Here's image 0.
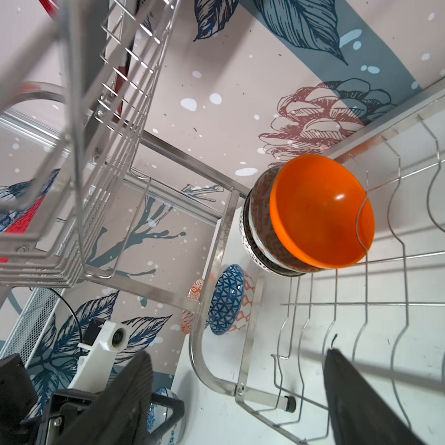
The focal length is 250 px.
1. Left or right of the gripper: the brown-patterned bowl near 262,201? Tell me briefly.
Should be right.
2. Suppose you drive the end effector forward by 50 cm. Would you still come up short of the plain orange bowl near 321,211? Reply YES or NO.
NO
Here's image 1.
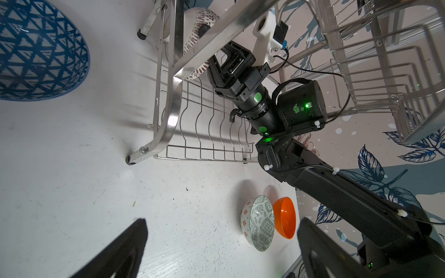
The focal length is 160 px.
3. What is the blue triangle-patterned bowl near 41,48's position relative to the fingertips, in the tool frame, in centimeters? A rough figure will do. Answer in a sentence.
It's 22 cm to the left, 9 cm up and 16 cm forward.
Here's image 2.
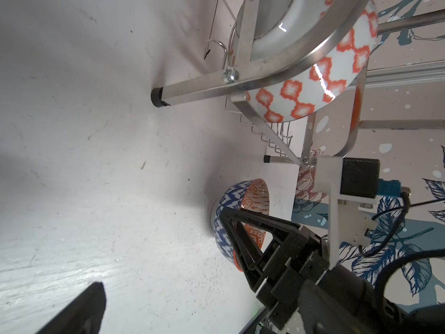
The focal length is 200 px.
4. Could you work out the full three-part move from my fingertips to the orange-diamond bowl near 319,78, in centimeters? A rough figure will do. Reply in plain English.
8 cm to the right, 8 cm up and 9 cm forward to reach the orange-diamond bowl near 319,78.
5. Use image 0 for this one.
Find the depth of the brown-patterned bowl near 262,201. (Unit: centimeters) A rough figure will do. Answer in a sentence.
I'd estimate 26 cm.
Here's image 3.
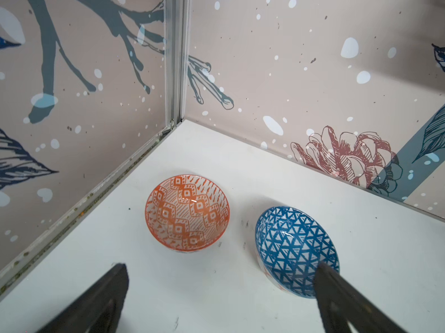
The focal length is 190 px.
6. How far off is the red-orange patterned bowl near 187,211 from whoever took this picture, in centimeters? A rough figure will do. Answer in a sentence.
The camera is 31 cm from the red-orange patterned bowl near 187,211.
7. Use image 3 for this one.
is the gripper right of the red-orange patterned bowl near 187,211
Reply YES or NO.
YES
